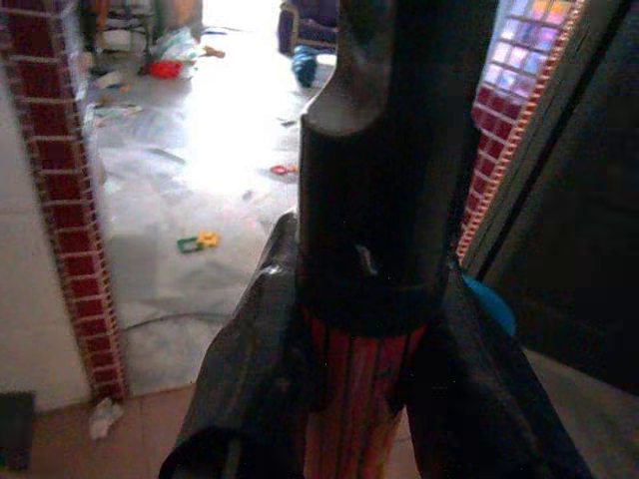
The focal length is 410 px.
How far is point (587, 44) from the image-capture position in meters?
0.82

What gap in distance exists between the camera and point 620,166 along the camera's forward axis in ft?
3.00

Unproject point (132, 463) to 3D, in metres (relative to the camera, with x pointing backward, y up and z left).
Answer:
(-0.804, -0.446, 0.378)

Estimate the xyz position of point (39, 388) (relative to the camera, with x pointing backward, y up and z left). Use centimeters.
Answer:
(-80.9, -30.0, 56.4)

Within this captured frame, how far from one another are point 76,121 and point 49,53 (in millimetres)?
86

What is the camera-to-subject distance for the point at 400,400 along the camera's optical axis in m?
0.07

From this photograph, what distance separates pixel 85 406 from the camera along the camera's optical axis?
86.9 cm

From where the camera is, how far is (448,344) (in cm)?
6.1

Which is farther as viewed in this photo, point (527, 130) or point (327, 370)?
point (527, 130)

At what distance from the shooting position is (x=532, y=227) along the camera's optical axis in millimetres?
1056

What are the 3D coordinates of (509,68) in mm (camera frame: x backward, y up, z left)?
(-931, 386, -423)

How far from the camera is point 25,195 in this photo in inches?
22.78

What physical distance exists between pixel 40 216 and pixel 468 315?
2.290 feet

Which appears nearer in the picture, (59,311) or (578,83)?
(59,311)

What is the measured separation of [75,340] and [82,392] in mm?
162

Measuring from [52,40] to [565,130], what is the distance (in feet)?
3.19

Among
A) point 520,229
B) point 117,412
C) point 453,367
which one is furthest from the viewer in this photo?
point 520,229

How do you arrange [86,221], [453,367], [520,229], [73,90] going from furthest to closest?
[520,229] → [86,221] → [73,90] → [453,367]

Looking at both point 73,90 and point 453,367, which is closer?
point 453,367

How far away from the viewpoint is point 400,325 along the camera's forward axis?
62 millimetres

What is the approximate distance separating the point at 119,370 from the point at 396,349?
0.93m

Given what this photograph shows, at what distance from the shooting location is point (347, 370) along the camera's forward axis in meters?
0.07

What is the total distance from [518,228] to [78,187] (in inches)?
39.09
